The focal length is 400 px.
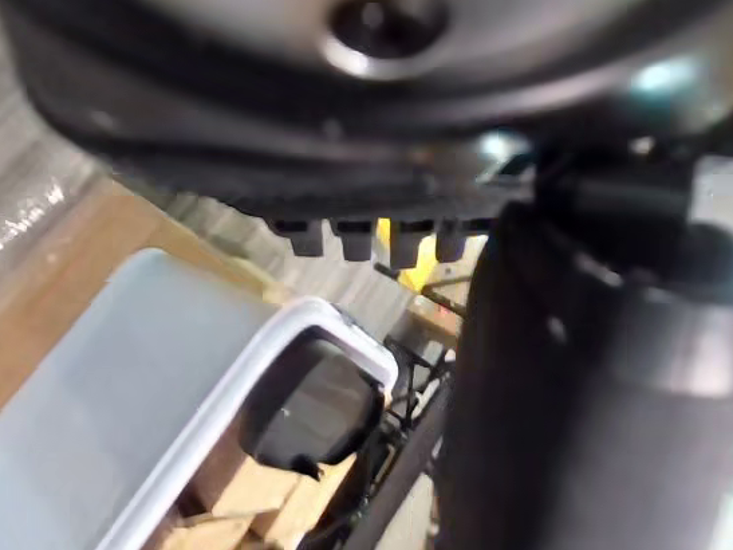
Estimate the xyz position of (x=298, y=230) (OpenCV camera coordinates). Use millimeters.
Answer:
(-18, -12, 107)

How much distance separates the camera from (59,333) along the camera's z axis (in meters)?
0.630

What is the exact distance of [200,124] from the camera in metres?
0.049

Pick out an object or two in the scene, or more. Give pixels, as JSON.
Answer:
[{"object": "housing", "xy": [310, 408]}]

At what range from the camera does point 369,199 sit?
67mm

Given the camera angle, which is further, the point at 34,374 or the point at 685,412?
the point at 34,374

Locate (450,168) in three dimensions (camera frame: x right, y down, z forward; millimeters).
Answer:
(11, -14, 53)

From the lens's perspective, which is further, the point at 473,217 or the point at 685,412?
the point at 473,217

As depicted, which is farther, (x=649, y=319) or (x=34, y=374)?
(x=34, y=374)

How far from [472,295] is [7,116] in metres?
0.801

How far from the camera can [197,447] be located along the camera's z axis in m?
0.421

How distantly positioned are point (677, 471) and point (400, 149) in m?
0.050

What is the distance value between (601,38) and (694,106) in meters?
0.016

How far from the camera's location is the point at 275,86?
4.7cm

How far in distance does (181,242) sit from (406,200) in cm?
60.1

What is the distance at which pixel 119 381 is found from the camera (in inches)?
20.59

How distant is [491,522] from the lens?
5.5 centimetres

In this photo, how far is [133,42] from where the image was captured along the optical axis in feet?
0.147
